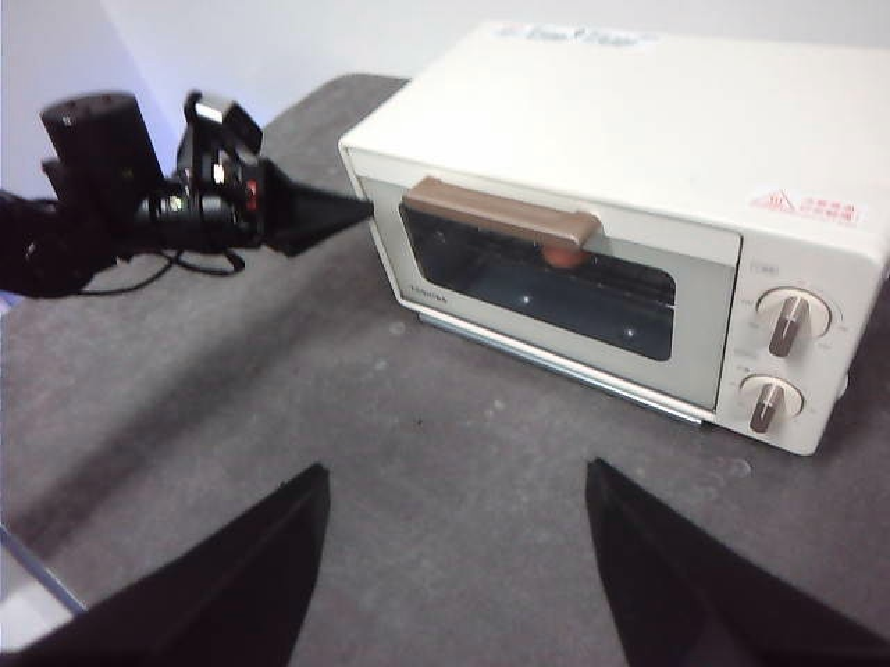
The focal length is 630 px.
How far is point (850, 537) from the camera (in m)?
0.40
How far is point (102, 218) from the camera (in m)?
0.45
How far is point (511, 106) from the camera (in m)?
0.45
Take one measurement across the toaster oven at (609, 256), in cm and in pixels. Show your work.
Real span: about 27.6 cm
Edges: (600, 386), (626, 32)
Span in the image = sqrt((626 - 600)^2 + (386 - 32)^2) = 355 px
